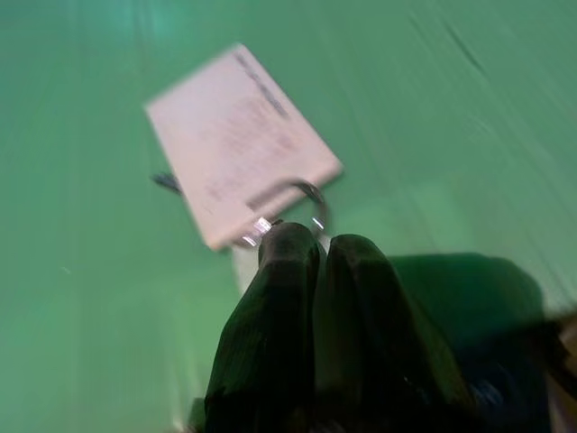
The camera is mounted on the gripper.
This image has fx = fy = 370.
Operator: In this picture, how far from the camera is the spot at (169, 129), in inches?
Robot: 5.8 in.
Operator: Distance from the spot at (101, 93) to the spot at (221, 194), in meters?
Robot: 0.108 m.
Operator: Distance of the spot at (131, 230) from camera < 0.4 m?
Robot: Yep.
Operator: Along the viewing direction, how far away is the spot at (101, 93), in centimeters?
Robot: 18.5 cm.
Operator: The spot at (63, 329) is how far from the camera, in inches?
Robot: 5.5 in.
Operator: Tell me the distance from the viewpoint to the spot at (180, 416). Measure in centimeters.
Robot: 11.8 cm.
